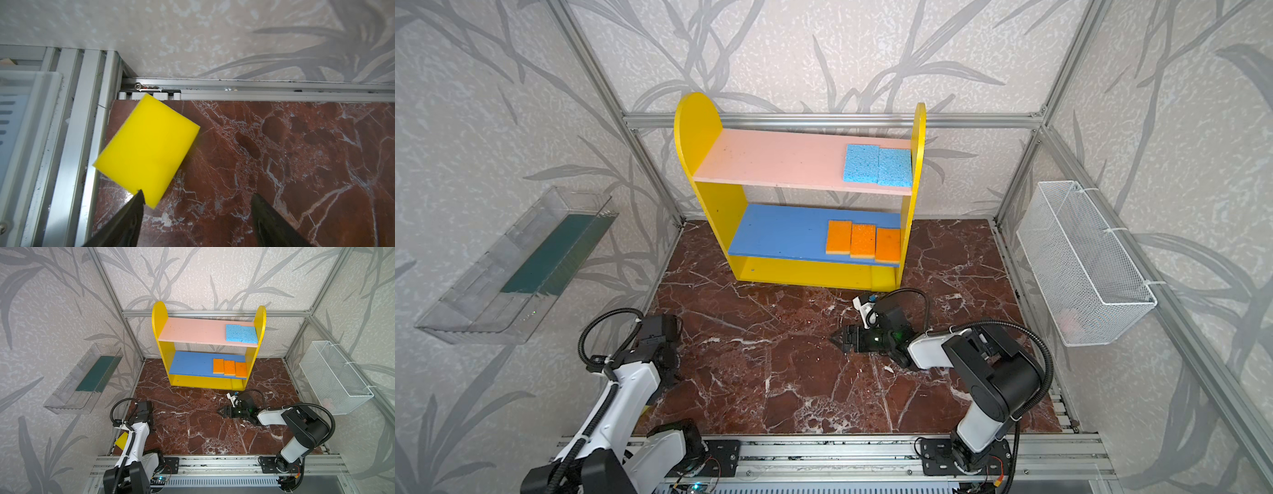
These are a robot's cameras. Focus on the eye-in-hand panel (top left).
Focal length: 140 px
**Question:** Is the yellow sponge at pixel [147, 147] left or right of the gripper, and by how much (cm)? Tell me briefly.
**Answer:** Close to 4.7 cm to the left.

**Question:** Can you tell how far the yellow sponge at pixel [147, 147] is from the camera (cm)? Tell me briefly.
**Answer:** Around 13.6 cm.

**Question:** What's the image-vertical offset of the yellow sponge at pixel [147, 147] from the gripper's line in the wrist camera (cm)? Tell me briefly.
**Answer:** 0.6 cm up in the wrist view.

